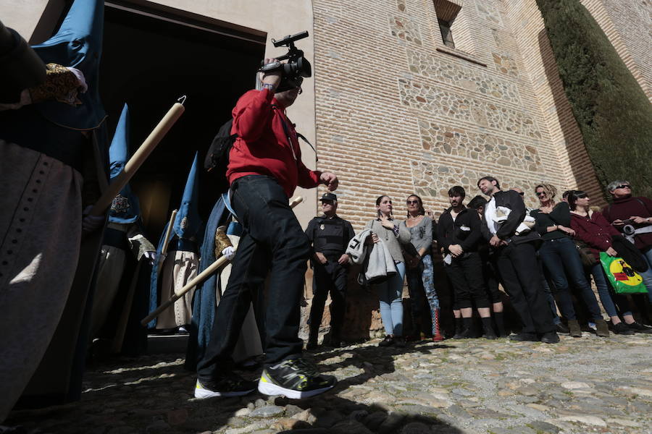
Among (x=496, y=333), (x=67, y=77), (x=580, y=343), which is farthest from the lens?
(x=496, y=333)

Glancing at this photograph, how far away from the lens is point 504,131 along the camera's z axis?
7.84 metres

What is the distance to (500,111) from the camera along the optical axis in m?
8.07

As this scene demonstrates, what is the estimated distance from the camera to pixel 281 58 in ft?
7.11

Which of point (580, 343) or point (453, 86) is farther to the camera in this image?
point (453, 86)

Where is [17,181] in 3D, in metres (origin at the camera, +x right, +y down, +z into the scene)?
(-1.35, -0.15, 1.48)

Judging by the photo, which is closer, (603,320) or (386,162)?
(603,320)

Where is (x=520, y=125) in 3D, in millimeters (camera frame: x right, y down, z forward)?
(4685, -2207, 8188)

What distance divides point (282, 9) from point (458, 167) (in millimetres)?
4620

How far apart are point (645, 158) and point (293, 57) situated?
321 inches

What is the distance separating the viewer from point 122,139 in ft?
11.9

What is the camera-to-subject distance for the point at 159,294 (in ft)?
13.6

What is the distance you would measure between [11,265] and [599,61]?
10.6 metres

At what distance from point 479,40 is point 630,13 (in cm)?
480

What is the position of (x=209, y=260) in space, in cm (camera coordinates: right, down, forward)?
(-94, 35, 274)

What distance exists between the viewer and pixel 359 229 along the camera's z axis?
17.9 feet

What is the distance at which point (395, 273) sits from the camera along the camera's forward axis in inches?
146

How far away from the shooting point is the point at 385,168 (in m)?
6.16

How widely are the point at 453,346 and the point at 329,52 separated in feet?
18.6

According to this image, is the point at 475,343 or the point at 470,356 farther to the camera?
the point at 475,343

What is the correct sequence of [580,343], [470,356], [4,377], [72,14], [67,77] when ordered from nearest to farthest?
[4,377], [67,77], [72,14], [470,356], [580,343]

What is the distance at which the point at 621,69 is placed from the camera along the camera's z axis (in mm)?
7887

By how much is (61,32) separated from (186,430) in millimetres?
2136
